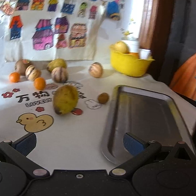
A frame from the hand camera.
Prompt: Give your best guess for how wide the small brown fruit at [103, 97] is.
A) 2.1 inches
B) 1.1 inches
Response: B

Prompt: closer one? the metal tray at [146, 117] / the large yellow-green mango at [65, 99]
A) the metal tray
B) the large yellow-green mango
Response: B

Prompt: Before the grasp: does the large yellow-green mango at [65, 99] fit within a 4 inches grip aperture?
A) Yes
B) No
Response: A

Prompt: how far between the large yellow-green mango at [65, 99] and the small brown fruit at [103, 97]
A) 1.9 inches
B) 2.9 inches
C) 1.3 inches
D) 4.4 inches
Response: D

